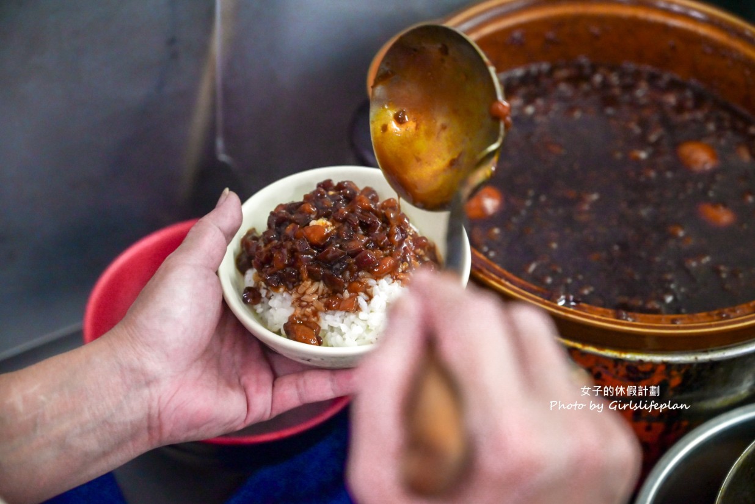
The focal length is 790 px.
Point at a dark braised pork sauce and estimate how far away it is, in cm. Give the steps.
Position in the image: (331, 252)
Endpoints: (244, 291), (410, 226)
Size in pixels = sqrt((410 - 244)^2 + (291 - 226)^2) = 178 px
Actual size: about 8.2 cm
Distance = focal length * actual size / size in pixels = 790 * 8.2 / 178 = 36.4 cm
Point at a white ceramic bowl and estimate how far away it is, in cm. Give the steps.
Position in the image: (294, 193)
Endpoints: (240, 318), (394, 191)
Size in pixels = sqrt((394 - 240)^2 + (318 - 191)^2) = 200 px
Actual size: about 9.9 cm
Distance = focal length * actual size / size in pixels = 790 * 9.9 / 200 = 39.1 cm
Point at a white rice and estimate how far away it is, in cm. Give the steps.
Position in the image: (333, 319)
Endpoints: (251, 306), (384, 314)
Size in pixels = sqrt((384 - 251)^2 + (314 - 306)^2) = 133 px
Actual size: about 6.1 cm
Distance = focal length * actual size / size in pixels = 790 * 6.1 / 133 = 36.2 cm
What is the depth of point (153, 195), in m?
0.536
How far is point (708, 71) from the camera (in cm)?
53.7
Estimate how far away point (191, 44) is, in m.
0.513
